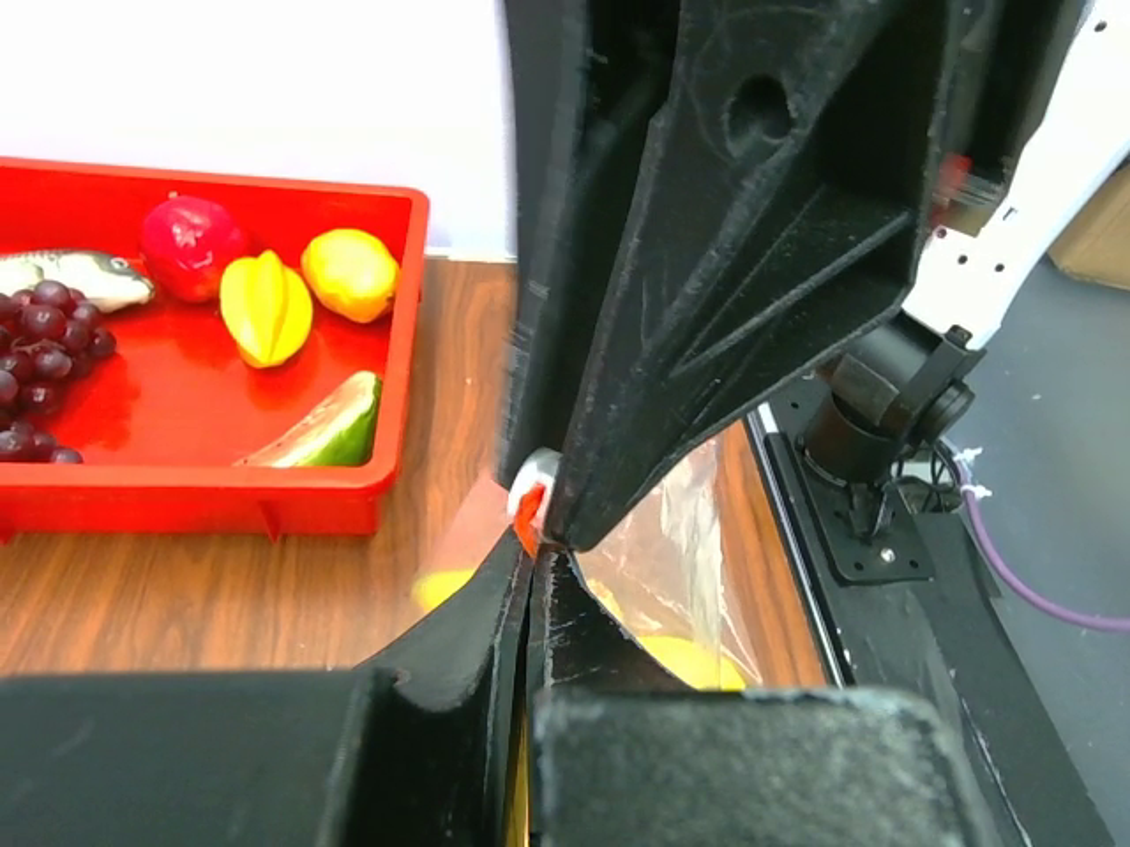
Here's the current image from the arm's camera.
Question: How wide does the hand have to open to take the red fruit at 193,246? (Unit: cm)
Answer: 6.2 centimeters

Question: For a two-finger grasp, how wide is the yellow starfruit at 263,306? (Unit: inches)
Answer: 2.6 inches

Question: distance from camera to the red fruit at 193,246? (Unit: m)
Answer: 0.480 meters

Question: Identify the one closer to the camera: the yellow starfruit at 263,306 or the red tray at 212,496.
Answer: the red tray

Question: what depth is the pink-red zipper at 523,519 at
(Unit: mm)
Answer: 129 millimeters

